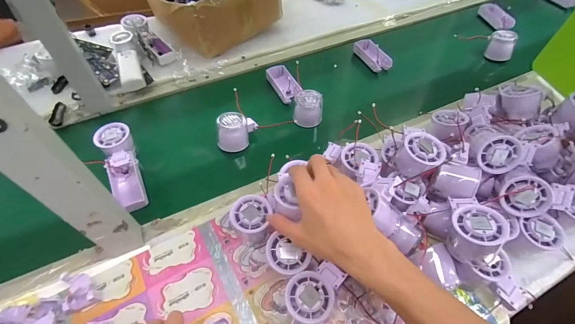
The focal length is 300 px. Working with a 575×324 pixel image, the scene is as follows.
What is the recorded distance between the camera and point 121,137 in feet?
1.711

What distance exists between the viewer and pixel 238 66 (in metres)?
0.720

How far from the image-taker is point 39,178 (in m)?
0.282

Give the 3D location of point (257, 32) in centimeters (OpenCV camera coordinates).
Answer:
(-7.7, -32.5, 75.8)

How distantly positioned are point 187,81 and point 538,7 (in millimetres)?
1059

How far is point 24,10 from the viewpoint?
0.449 m

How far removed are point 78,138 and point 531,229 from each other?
2.655 feet

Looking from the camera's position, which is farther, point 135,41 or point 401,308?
point 135,41

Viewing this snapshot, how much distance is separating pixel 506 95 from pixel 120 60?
30.39 inches

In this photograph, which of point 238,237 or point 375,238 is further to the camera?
point 238,237

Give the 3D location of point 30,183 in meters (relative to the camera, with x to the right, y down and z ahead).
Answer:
(-0.237, 0.020, 0.278)

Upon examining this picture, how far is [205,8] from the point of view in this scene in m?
0.639

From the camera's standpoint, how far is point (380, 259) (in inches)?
11.53

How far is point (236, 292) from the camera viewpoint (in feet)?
1.334

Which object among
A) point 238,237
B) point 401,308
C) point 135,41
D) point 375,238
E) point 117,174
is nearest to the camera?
point 401,308

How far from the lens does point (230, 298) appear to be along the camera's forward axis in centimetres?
40.2

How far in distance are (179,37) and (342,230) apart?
0.629 metres

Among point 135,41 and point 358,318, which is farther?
point 135,41

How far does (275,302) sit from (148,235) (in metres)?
0.215

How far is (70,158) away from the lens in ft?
1.024

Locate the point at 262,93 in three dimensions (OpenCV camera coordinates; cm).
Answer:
(-5.6, -15.4, 68.0)

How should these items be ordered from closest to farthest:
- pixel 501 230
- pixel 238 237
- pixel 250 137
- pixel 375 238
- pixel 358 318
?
pixel 375 238, pixel 501 230, pixel 358 318, pixel 238 237, pixel 250 137

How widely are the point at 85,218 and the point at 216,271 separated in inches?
6.93
